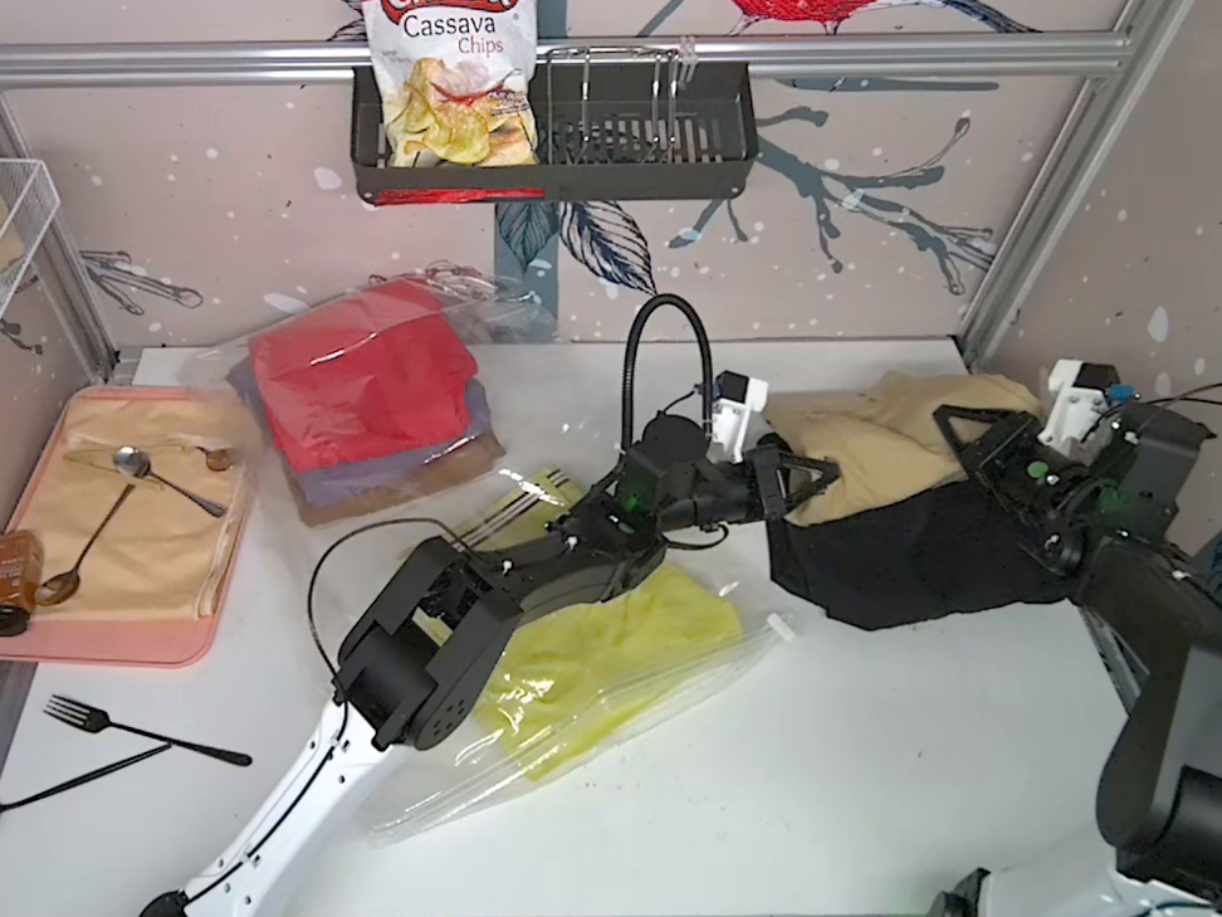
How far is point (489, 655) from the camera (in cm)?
64.0
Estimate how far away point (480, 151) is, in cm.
88.6
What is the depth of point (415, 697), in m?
0.635
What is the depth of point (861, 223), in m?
1.164
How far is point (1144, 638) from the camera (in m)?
0.574
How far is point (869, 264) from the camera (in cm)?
120.6
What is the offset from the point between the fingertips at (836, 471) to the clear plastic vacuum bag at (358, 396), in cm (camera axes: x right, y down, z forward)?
-49.3, -7.8, 16.1
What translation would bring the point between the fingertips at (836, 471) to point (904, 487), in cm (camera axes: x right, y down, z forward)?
6.2, 1.5, -1.1
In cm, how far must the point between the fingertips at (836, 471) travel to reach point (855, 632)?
18.1
